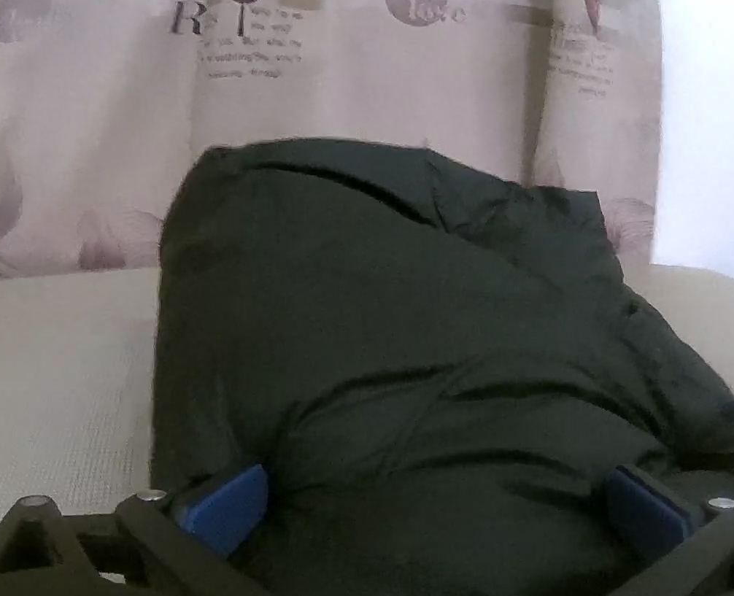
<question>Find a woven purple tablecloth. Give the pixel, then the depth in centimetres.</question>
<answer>no woven purple tablecloth visible</answer>
